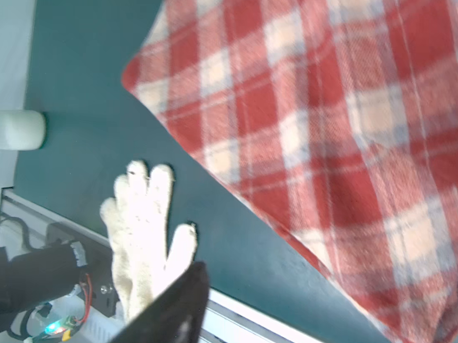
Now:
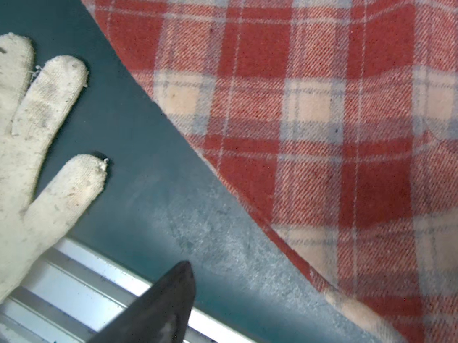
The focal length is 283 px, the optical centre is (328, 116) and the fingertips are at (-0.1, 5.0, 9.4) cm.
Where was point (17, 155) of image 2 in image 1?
[153, 233]
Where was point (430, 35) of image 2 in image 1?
[351, 64]
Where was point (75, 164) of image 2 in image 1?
[179, 231]
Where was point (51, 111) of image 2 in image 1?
[161, 202]
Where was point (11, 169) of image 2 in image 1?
[153, 242]
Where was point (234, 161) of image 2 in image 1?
[260, 193]
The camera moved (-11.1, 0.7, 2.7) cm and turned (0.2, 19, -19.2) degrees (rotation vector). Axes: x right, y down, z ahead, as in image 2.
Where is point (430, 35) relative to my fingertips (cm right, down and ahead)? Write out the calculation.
In image 1: (351, 64)
Lens distortion: small
Without the rotation = (351, 64) rotated by (-0.2, -19, 19.2) degrees = (274, 59)
Disparity in x = 274 − 430 = -156 px
Pixels from centre = 274 − 328 = -54 px
Depth = (focal length × move right − pixels from centre × move ahead) / disparity = (283 × (-11.1) − (-54) × 2.7) / (-156) = (-3141.3 − (-145.8)) / (-156) = -2995.5 / (-156) = 19.2 cm
Right of the camera ≈ 6.8 cm
Down from the camera ≈ -5.1 cm
From the fingertips = (right, down, depth) − fingertips = (6.8, -5.1, 19.2) − (-0.1, 5.0, 9.4) = (6.9, -10.1, 9.8) cm
Would the fingertips close on that exact spot? no
